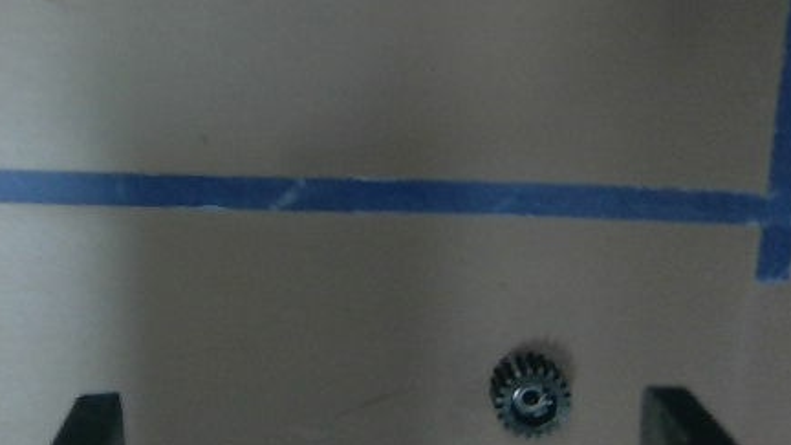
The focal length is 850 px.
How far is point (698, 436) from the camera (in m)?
0.126
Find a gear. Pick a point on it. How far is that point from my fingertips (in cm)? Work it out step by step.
Where the fingertips would meet: at (376, 408), depth ~ 16.0 cm
Gear: at (528, 389), depth ~ 24.6 cm
Ahead = object depth - fingertip depth = 24.6 - 16.0 = 8.6 cm
Right of the fingertips ~ 5.0 cm
Down from the fingertips ~ 2.5 cm
Straight-line distance = sqrt(ahead**2 + right**2 + down**2) = sqrt(8.6**2 + 5.0**2 + 2.5**2) = 10.3 cm
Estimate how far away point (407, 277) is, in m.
0.245
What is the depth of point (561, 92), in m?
0.237
